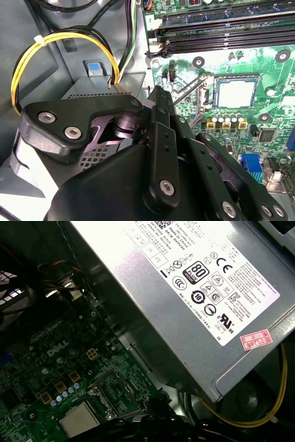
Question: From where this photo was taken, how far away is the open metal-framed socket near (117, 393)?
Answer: Somewhere near 20.9 cm.

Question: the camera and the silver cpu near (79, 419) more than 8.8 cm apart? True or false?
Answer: True.

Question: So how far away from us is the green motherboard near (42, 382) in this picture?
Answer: I'd say 20.5 cm.

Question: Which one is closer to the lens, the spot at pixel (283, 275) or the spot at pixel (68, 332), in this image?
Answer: Pretty sure it's the spot at pixel (283, 275).

